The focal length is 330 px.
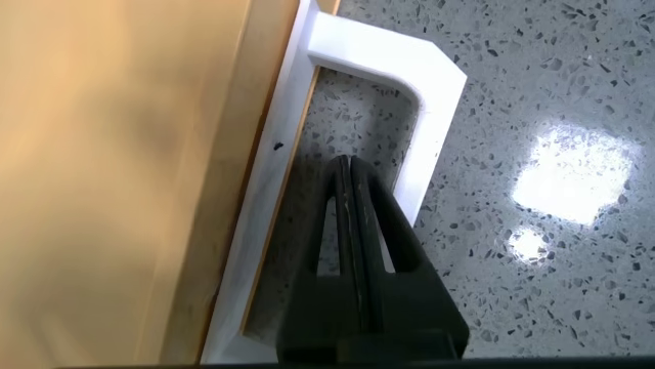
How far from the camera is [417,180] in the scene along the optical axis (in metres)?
0.11

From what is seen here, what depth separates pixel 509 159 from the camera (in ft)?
0.46

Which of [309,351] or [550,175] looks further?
[550,175]

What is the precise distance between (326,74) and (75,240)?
0.377ft

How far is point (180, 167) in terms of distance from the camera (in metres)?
0.08

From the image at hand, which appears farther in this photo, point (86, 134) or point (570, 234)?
point (570, 234)

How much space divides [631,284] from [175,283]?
0.17 meters

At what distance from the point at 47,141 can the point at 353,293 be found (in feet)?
0.32

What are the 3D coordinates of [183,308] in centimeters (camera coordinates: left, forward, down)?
(3.8, 9.0, 3.4)

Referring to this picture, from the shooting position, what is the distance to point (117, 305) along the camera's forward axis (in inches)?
3.57

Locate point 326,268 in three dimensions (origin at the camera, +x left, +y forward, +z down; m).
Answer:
(-0.003, 0.157, 0.040)

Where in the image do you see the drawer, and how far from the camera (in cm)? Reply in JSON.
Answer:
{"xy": [123, 154], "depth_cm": 8.8}

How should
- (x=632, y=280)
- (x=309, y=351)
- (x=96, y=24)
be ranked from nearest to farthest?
1. (x=309, y=351)
2. (x=96, y=24)
3. (x=632, y=280)

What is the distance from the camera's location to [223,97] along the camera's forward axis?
79 millimetres

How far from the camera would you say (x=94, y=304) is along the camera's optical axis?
0.09m

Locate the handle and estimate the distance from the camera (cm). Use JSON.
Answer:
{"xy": [430, 113], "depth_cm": 10.4}

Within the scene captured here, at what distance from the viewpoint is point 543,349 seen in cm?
14.3

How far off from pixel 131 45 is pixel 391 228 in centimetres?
8.3

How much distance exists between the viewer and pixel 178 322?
9.0 cm
